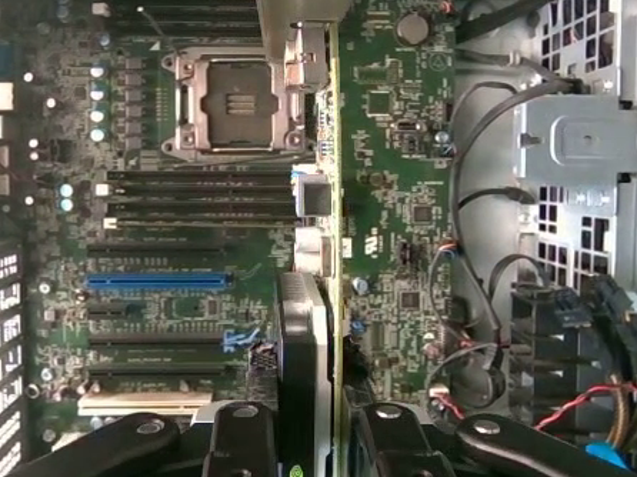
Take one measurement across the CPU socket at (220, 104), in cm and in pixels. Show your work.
Real size ≈ 8.3 cm
Opposite edges: (176, 104), (303, 104)
Size in pixels = 303 - 176 = 127 px
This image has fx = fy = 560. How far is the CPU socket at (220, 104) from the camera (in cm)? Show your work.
Distance = focal length * real size / size in pixels = 560 * 8.3 / 127 = 36.6 cm
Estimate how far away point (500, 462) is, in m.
0.092
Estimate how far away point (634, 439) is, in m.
0.298
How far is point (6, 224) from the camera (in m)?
0.359
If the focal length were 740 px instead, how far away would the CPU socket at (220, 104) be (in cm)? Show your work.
Distance = focal length * real size / size in pixels = 740 * 8.3 / 127 = 48.4 cm
